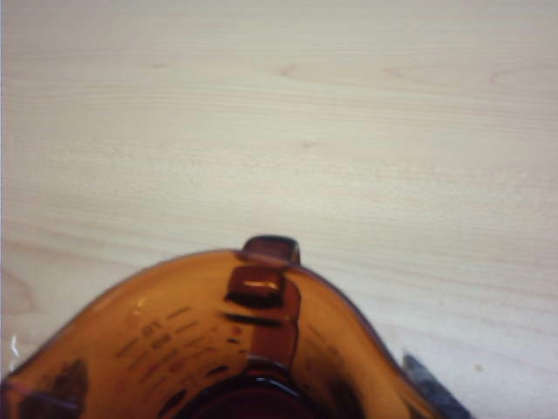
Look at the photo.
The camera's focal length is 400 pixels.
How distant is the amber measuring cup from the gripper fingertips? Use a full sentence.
The amber measuring cup lies roughly 1.1 cm from the fingertips.

